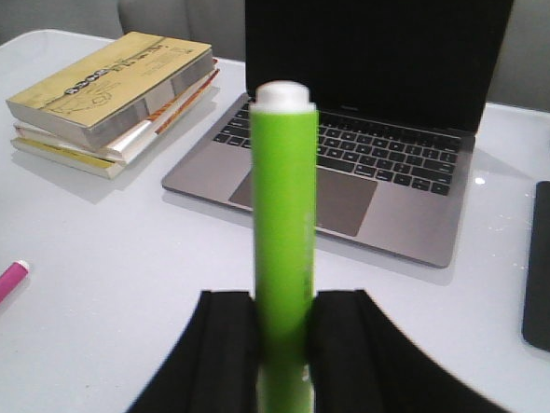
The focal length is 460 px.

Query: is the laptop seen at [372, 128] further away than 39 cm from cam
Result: yes
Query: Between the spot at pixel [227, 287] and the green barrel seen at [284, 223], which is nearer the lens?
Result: the green barrel seen at [284, 223]
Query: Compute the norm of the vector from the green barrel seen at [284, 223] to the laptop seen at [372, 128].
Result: ~47.5 cm
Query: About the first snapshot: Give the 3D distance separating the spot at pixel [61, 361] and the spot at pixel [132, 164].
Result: ~24.4 cm
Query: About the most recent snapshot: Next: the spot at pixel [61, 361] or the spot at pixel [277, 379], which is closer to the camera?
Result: the spot at pixel [277, 379]
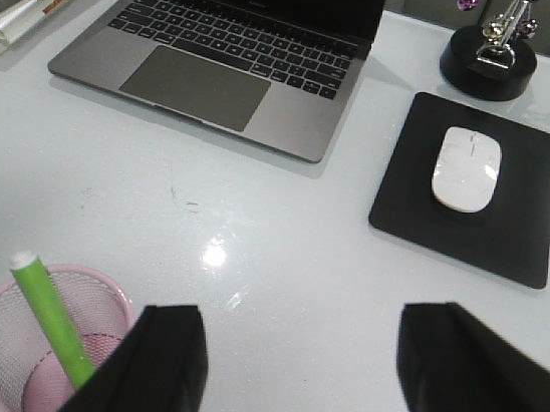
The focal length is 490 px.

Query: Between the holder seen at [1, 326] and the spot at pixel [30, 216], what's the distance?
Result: ~15.7 cm
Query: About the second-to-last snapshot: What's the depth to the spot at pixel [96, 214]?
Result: ~47.8 cm
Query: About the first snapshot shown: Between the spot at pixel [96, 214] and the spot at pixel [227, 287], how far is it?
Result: ~17.5 cm
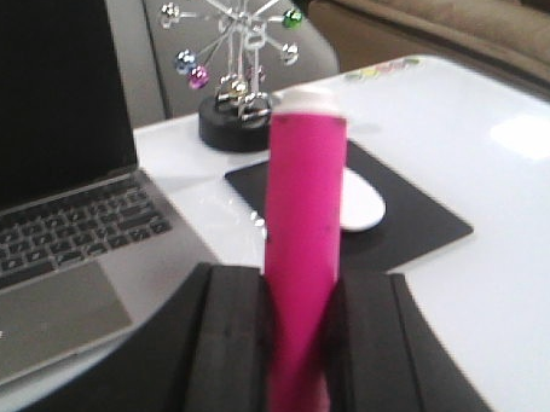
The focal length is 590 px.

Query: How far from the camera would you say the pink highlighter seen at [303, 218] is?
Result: ~10.6 cm
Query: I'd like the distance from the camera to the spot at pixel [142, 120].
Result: ~88.2 cm
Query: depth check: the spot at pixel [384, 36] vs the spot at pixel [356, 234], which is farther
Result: the spot at pixel [384, 36]
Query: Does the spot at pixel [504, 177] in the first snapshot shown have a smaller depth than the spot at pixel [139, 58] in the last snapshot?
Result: yes
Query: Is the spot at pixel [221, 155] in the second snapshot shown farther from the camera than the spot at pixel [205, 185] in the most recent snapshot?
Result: no
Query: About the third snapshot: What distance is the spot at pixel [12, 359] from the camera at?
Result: ~41.6 cm
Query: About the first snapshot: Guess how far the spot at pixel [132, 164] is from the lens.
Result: ~53.6 cm
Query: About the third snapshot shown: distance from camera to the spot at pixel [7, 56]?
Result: ~51.6 cm
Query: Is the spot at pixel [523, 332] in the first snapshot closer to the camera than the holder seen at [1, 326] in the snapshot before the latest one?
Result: no
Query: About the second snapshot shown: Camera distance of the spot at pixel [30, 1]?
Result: ~54.1 cm
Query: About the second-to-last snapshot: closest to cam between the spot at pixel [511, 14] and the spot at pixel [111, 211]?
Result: the spot at pixel [111, 211]
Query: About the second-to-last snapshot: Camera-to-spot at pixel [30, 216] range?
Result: ~42.4 cm
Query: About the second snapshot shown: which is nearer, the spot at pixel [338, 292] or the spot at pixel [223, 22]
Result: the spot at pixel [338, 292]
